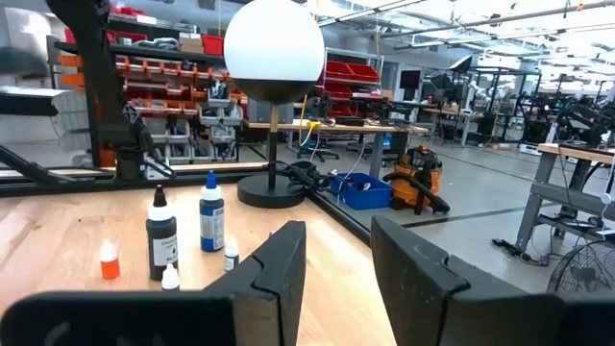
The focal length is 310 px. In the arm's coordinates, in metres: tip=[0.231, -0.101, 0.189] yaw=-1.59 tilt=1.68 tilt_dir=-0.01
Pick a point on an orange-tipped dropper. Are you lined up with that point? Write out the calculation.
Orange-tipped dropper: pixel (110, 259)
Going straight down, the gripper lands: below the image
Error right in the image ≈ -0.245 m
Error up in the image ≈ 0.242 m
Image right, in the arm's axes = (cos(yaw), sin(yaw)) = (cos(-1.59), sin(-1.59)) = (-0.019, -1.000)
Image up, in the arm's axes = (-sin(yaw), cos(yaw)) = (1.000, -0.019)
Move = error right × image right + error up × image up = -0.245 × (-0.019, -1.000) + 0.242 × (1.000, -0.019) = (0.247, 0.240) m
New position = tip + move = (0.231, -0.101) + (0.247, 0.240) = (0.478, 0.139) m
Distance to move = √(0.247² + 0.240²) = 0.344 m
Lined up (within 0.02 m)? 0.344 ≥ 0.02, so no
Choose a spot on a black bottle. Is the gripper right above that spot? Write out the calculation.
Black bottle: pixel (161, 241)
Going straight down, the gripper lands: below the image
Error right in the image ≈ -0.181 m
Error up in the image ≈ 0.245 m
Image right, in the arm's axes = (cos(yaw), sin(yaw)) = (cos(-1.59), sin(-1.59)) = (-0.019, -1.000)
Image up, in the arm's axes = (-sin(yaw), cos(yaw)) = (1.000, -0.019)
Move = error right × image right + error up × image up = -0.181 × (-0.019, -1.000) + 0.245 × (1.000, -0.019) = (0.248, 0.176) m
New position = tip + move = (0.231, -0.101) + (0.248, 0.176) = (0.479, 0.075) m
Distance to move = √(0.248² + 0.176²) = 0.304 m
Lined up (within 0.02 m)? 0.304 ≥ 0.02, so no
